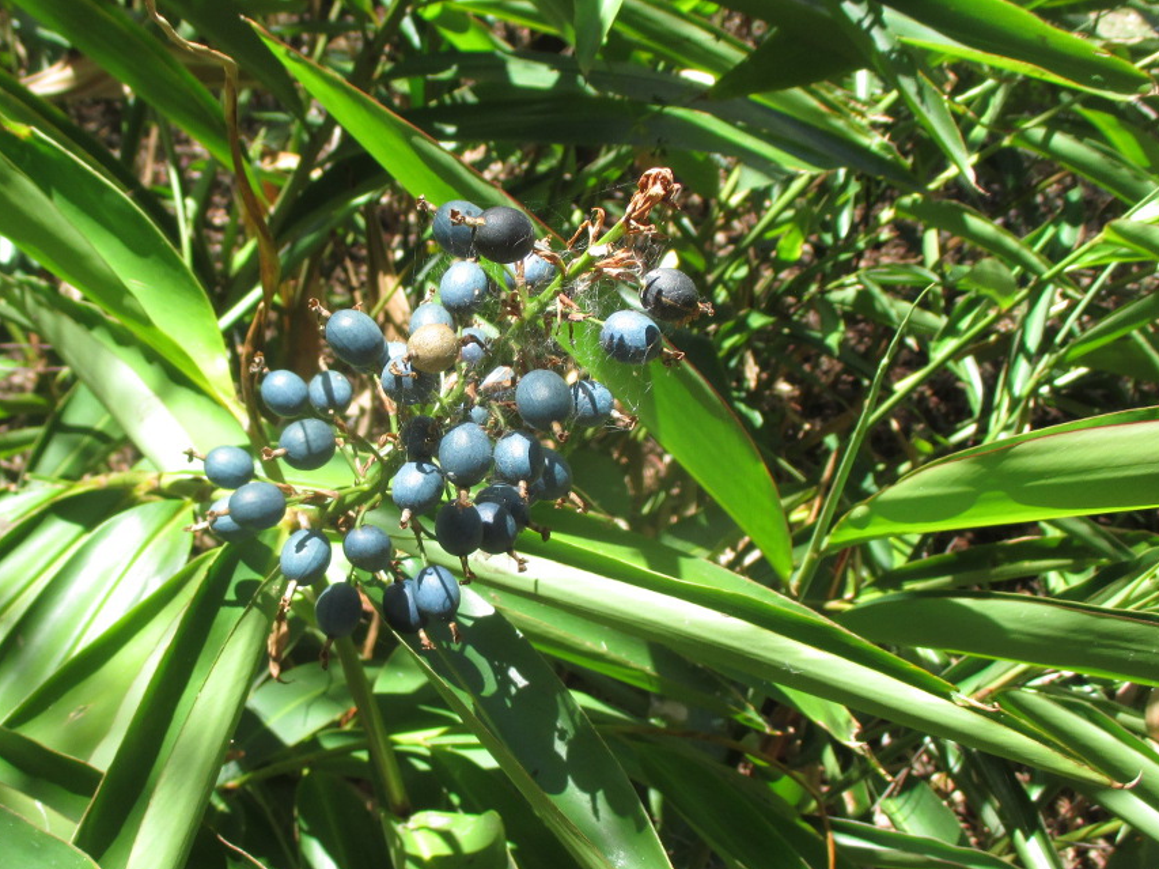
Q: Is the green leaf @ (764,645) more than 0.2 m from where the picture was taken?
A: Yes
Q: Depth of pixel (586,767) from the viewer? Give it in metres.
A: 0.29 m
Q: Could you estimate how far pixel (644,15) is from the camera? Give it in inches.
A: 15 in
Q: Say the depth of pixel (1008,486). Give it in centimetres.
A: 29 cm
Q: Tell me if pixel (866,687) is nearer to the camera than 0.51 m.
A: Yes
